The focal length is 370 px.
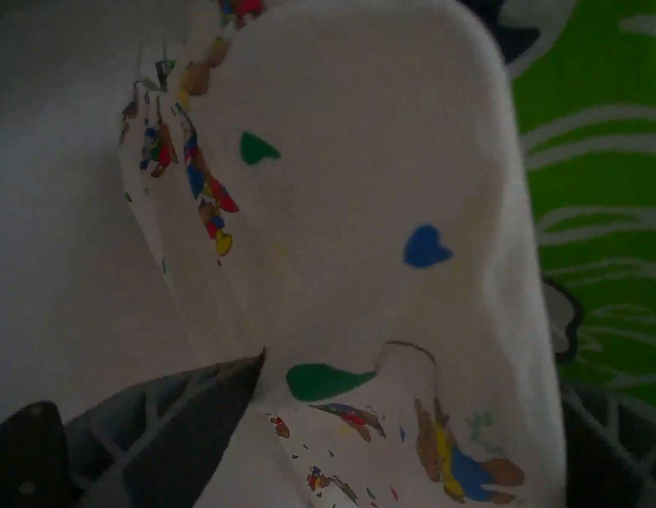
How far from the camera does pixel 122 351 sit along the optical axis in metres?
0.409

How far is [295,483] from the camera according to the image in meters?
0.634

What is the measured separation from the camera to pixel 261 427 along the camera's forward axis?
590 millimetres

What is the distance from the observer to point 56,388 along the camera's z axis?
347 mm

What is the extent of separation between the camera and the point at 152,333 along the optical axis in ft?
1.437

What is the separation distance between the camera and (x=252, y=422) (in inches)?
22.65
